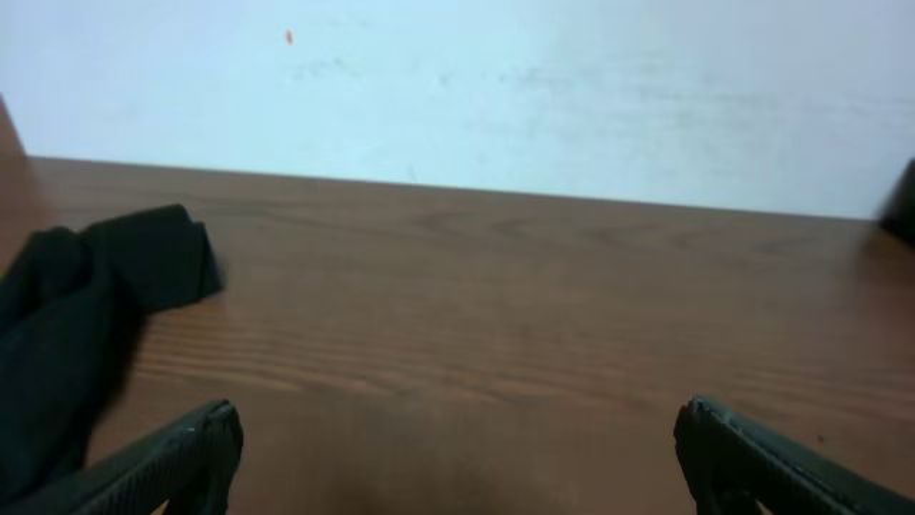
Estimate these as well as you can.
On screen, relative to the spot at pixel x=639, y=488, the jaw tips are higher.
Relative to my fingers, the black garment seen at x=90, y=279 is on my left.
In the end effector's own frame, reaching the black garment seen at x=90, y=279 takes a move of 24.5 cm left, 7.4 cm down and 19.5 cm forward.
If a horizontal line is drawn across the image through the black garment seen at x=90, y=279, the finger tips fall below it.
